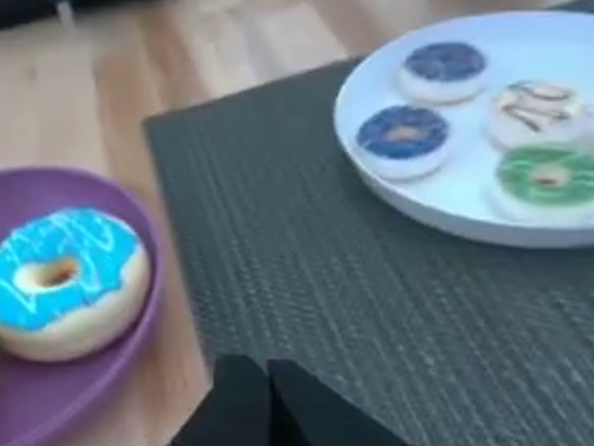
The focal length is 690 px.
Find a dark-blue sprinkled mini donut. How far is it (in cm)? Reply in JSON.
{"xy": [442, 62], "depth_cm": 40.0}
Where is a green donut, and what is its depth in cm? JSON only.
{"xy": [550, 174], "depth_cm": 31.7}
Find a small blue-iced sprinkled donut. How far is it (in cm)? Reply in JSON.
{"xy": [62, 282], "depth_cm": 32.0}
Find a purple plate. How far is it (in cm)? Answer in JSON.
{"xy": [43, 396], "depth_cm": 30.0}
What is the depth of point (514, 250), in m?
0.316
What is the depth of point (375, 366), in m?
0.286
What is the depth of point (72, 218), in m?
0.339
